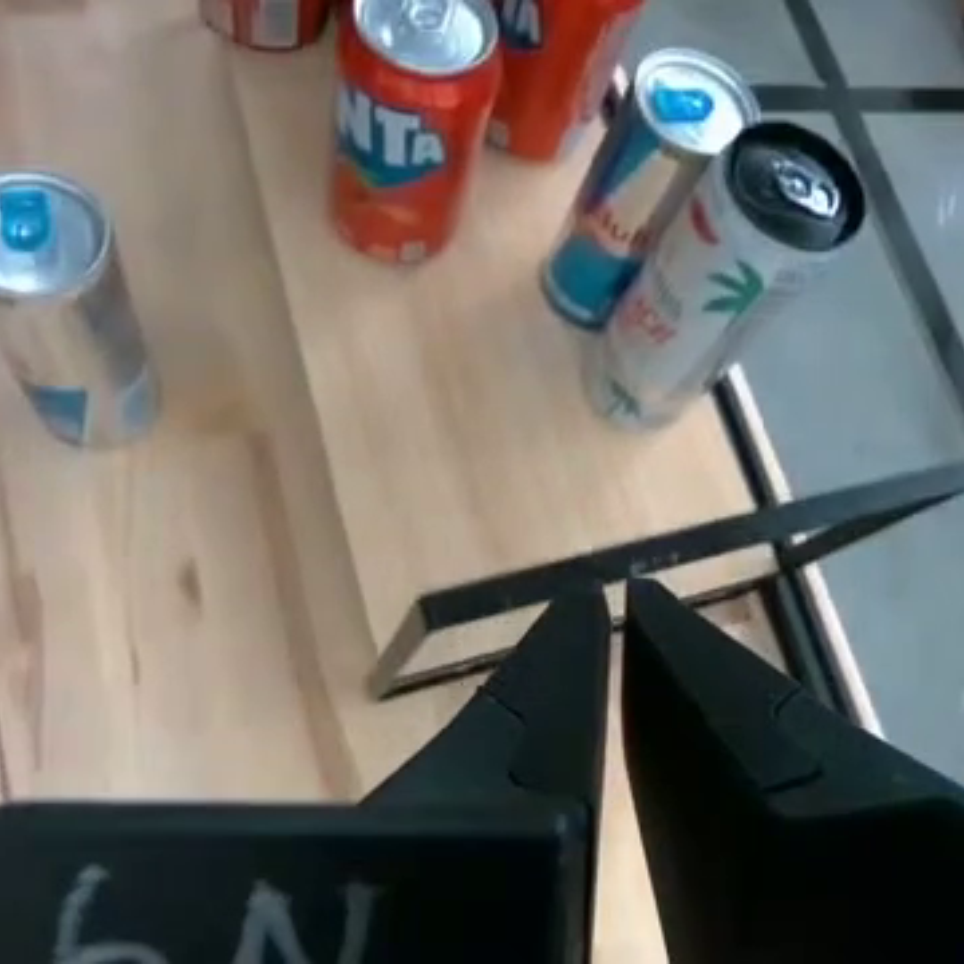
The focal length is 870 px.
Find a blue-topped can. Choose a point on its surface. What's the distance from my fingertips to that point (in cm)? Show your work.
Where the fingertips would meet: at (626, 623), depth ≈ 10.9 cm
Blue-topped can: at (689, 108), depth ≈ 32.9 cm
Ahead = object depth − fingertip depth = 32.9 − 10.9 = 22.0 cm
Right of the fingertips ≈ 4.5 cm
Down from the fingertips ≈ -15.8 cm
Distance = √(ahead² + right² + down²) = √(22.0² + 4.5² + (-15.8)²) = 27.5 cm
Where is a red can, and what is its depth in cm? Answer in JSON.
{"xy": [421, 65], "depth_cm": 31.8}
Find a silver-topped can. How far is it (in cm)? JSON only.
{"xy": [28, 231], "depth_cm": 29.1}
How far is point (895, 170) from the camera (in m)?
1.828
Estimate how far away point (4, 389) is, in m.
0.399
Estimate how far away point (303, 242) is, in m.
0.418
